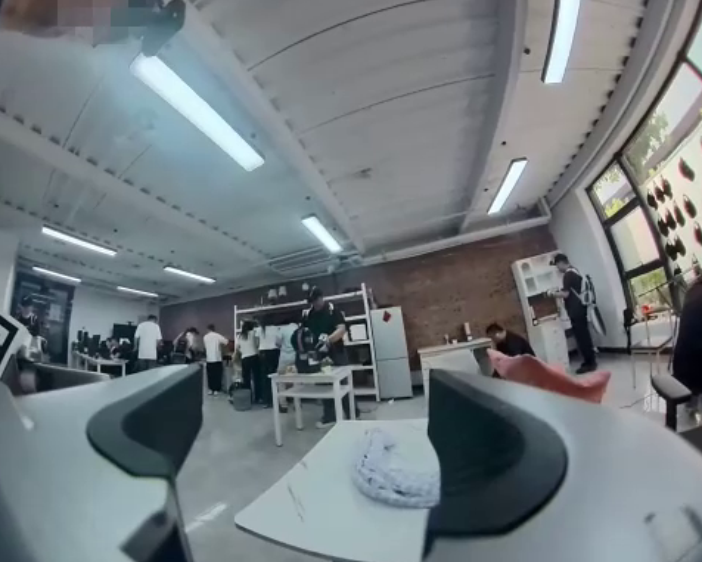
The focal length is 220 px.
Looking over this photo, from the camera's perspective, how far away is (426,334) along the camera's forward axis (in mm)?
4152

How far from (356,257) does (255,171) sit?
2679 millimetres

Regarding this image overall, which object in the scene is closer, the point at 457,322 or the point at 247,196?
the point at 247,196

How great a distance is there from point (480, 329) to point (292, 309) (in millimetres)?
3665

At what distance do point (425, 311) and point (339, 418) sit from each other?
9.223 ft

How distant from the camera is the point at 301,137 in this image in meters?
1.798

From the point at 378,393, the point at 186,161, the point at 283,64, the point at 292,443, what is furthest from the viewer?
the point at 378,393

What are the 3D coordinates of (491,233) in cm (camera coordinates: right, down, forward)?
(265.3, -82.5, 386.3)

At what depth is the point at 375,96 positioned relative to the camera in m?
1.507

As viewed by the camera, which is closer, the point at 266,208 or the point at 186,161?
the point at 186,161

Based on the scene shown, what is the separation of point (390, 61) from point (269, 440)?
12.450 feet

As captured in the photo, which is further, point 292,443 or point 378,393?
point 378,393

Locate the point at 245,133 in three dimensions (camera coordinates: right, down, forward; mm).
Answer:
(-920, -1343, 1605)

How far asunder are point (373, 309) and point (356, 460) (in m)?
3.499

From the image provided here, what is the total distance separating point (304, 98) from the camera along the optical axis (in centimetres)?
140.6

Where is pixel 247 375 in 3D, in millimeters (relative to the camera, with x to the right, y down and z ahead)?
(-1845, 1778, 3644)

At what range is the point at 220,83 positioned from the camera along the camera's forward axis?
109.1 cm

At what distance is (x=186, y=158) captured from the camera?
165.0 centimetres

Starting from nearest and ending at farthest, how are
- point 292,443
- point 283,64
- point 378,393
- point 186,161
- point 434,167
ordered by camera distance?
point 283,64
point 186,161
point 292,443
point 434,167
point 378,393

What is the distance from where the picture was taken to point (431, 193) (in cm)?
308.9

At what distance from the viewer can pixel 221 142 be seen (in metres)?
1.266

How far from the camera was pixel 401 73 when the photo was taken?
131.6 centimetres

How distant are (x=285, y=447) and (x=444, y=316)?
338.2 cm
